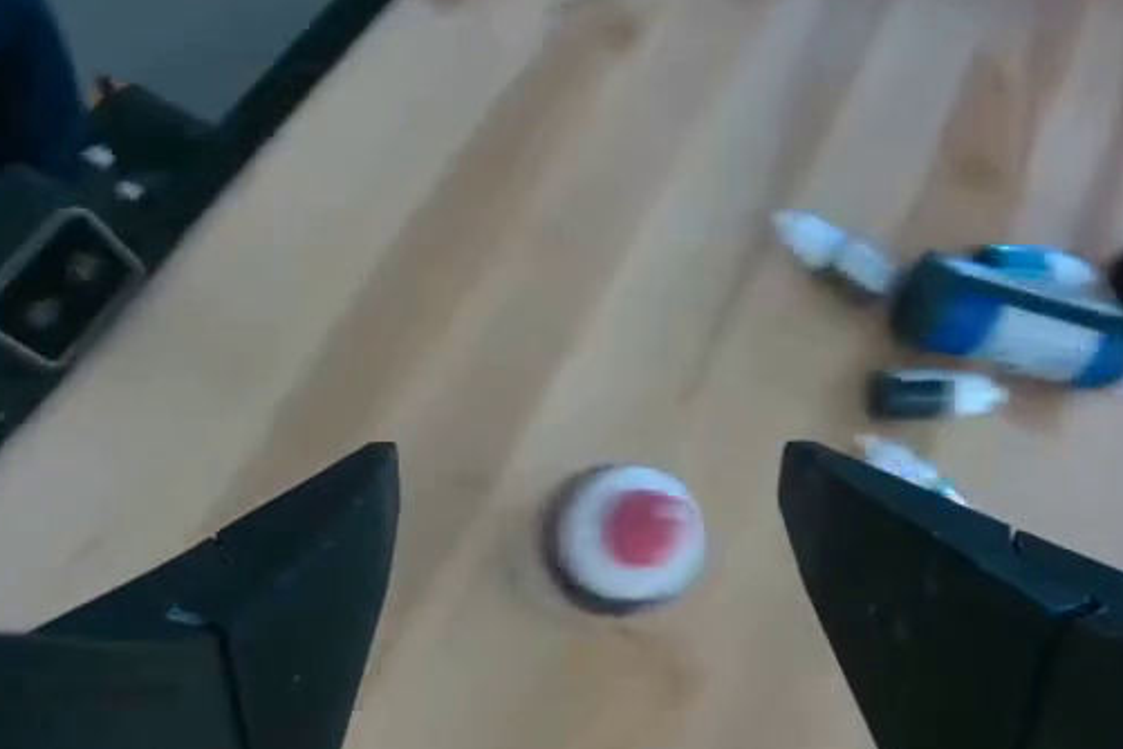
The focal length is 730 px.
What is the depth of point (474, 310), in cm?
26.7
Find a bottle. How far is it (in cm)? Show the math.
Location: (969, 315)
Edge pixels: (1046, 380), (1068, 293)
Span in pixels = sqrt((1068 - 1046)**2 + (380 - 293)**2) = 90 px
Actual span ~ 3.3 cm
Depth = focal length * actual span / span in pixels = 730 * 3.3 / 90 = 26.8 cm
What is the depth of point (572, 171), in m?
0.292
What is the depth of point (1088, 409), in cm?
28.2
